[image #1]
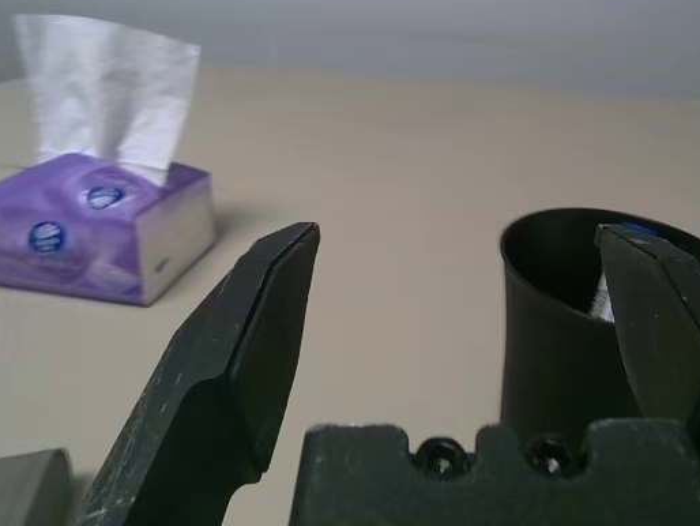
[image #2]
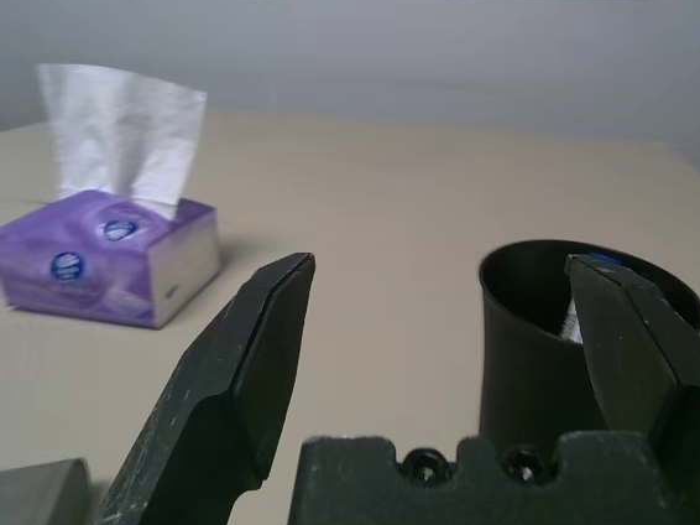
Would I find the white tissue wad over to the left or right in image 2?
left
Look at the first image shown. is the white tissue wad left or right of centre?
left
